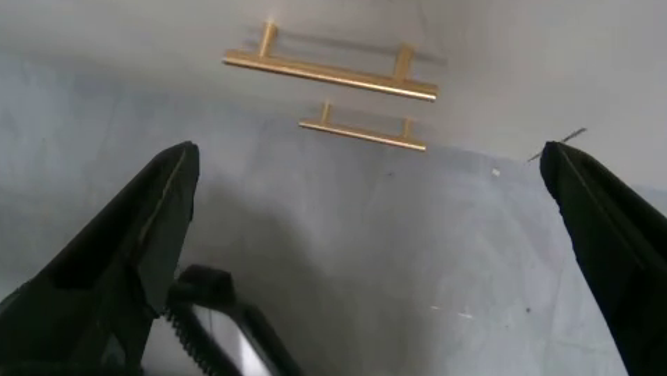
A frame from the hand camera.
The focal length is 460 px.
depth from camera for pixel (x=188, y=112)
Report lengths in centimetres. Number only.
76.9
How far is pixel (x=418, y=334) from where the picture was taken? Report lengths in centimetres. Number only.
66.8
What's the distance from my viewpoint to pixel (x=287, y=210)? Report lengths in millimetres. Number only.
723
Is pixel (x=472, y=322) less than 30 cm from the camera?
No.
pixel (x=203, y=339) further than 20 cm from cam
Yes.
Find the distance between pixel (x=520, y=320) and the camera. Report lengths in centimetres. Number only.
64.6
